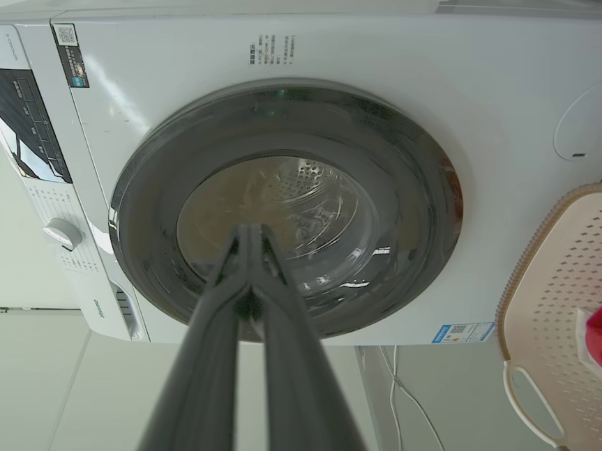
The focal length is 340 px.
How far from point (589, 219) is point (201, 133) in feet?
1.556

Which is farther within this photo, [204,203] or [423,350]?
[423,350]

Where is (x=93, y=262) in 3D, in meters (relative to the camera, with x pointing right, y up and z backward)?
(-0.344, -0.062, -0.531)

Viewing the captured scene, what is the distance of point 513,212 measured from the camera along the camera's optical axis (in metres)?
0.549

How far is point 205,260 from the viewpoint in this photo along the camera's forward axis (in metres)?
0.568

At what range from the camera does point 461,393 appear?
942 millimetres

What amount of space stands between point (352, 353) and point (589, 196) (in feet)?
3.928

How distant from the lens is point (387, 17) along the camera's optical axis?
0.352m

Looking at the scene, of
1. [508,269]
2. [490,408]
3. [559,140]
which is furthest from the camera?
[490,408]

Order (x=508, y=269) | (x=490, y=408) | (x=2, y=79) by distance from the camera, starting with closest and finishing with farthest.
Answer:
(x=2, y=79)
(x=508, y=269)
(x=490, y=408)

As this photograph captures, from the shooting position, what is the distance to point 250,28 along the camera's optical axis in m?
0.338

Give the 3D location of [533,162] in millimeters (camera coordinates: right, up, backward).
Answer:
(299, 82, -495)

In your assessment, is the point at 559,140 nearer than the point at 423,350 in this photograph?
Yes

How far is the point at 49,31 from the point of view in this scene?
1.015 feet

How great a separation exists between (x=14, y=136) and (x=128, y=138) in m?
0.156

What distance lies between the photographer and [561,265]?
1.692ft

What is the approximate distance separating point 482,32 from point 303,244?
0.385 metres

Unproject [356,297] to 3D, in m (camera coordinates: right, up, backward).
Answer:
(0.090, -0.122, -0.617)

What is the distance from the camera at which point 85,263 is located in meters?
0.535

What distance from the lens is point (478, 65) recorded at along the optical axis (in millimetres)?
398

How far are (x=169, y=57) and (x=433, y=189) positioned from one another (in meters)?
0.347

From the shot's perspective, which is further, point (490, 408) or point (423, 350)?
point (423, 350)

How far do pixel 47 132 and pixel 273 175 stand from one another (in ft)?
0.998
